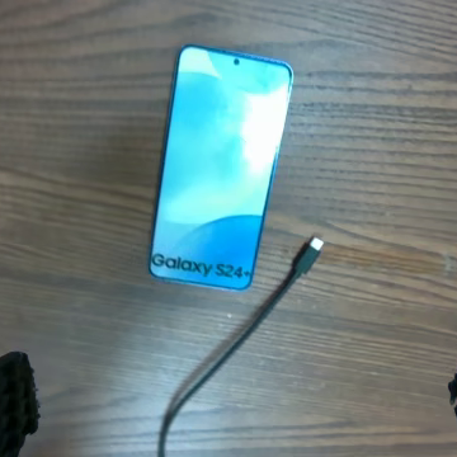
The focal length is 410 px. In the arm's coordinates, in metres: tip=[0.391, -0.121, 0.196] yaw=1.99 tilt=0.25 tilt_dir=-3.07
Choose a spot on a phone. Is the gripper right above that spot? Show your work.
Phone: at (230, 84)
Spot straight below the gripper: (207, 215)
Gap right in the image: about 0.015 m
Gap up in the image: about 0.087 m
Image right, in the arm's axes = (cos(yaw), sin(yaw)) = (cos(1.99), sin(1.99)) = (-0.407, 0.913)
Image up, in the arm's axes = (-sin(yaw), cos(yaw)) = (-0.913, -0.407)
Move = gap right * image right + gap up * image up = 0.015 * (-0.407, 0.913) + 0.087 * (-0.913, -0.407) = (-0.086, -0.022) m
Goal = tip + move = (0.391, -0.121) + (-0.086, -0.022) = (0.305, -0.143) m
Length of the move = sqrt((-0.086)^2 + (-0.022)^2) = 0.089 m
Lined up (within 0.02 m)? 0.089 >= 0.02, so no
